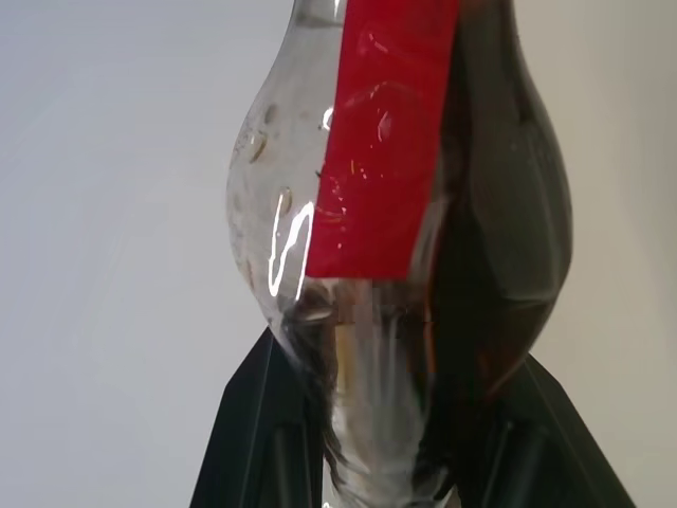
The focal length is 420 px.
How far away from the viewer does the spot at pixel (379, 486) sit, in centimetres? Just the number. 6.8
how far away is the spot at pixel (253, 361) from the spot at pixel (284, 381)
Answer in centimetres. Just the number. 0.8
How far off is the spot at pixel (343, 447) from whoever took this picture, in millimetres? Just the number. 67
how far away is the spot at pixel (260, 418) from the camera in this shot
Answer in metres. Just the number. 0.062
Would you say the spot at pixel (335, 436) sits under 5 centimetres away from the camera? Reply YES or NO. NO
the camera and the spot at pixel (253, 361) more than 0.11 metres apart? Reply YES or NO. NO
